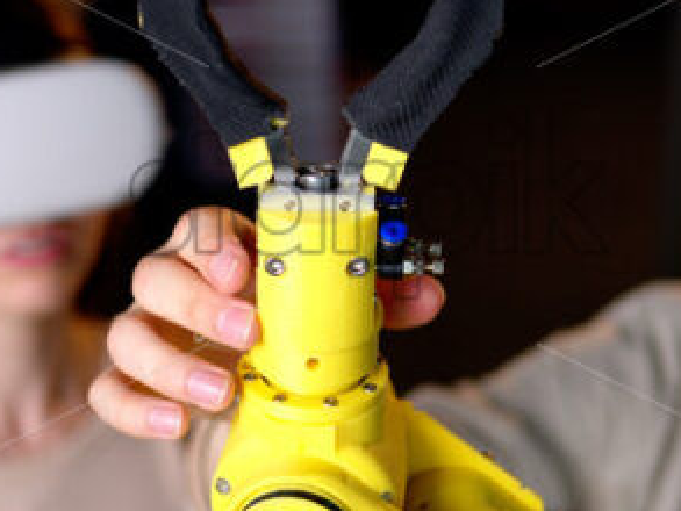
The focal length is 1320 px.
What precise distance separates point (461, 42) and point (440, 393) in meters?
0.71

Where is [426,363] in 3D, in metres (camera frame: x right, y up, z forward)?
(0.08, -0.09, 1.15)

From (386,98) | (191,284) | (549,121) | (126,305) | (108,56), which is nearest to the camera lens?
(386,98)

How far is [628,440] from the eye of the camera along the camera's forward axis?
128cm

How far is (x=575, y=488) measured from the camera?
1.24 metres

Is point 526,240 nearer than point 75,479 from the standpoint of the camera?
Yes

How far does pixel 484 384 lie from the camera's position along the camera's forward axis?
1262 mm

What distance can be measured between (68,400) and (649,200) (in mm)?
2188

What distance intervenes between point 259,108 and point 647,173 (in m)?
2.79

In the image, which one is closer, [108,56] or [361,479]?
[361,479]

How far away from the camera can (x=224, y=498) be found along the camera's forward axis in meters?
0.56

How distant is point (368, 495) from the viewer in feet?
1.83

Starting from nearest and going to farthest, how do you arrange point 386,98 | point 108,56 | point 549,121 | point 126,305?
point 386,98 → point 126,305 → point 108,56 → point 549,121

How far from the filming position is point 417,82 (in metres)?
0.51

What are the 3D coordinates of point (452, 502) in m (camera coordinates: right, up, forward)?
(0.05, -0.12, 0.62)

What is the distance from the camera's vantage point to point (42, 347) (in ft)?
3.68

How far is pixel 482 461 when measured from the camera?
25.0 inches

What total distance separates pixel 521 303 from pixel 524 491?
44 cm

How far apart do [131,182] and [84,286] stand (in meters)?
0.14

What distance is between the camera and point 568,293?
1535 millimetres

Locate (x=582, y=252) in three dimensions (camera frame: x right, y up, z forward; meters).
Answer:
(0.19, 0.00, 1.01)

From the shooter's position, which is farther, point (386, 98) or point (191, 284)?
point (191, 284)

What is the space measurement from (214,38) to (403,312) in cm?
19
